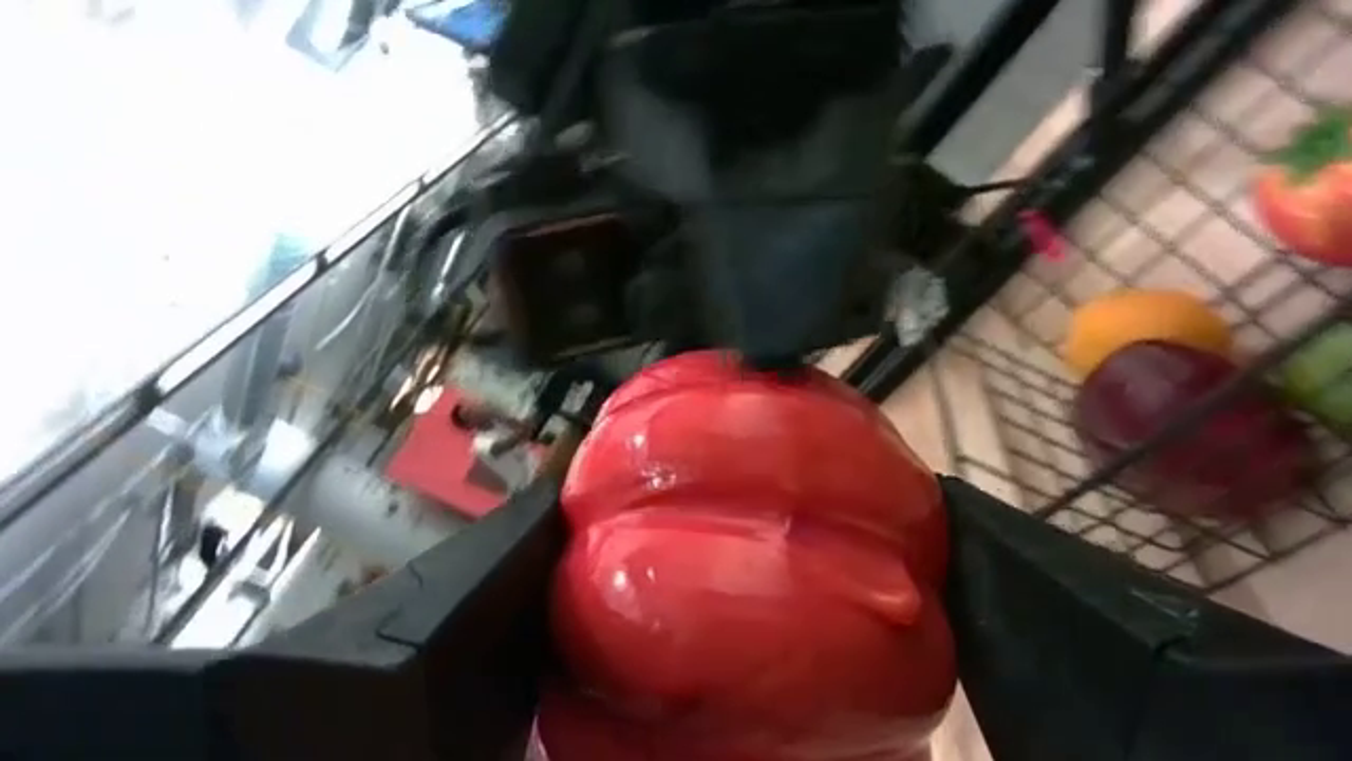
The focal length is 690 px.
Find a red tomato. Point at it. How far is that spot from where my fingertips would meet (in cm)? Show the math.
Where the fingertips would meet: pixel (745, 506), depth ≈ 11.0 cm
Red tomato: pixel (1302, 187), depth ≈ 30.0 cm
Forward = object depth − fingertip depth = 30.0 − 11.0 = 19.0 cm
Right of the fingertips ≈ 26.4 cm
Down from the fingertips ≈ -10.7 cm
Total distance = √(forward² + right² + down²) = √(19.0² + 26.4² + (-10.7)²) = 34.2 cm
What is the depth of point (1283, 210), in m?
0.309
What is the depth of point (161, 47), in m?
2.827
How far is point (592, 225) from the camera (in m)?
0.195
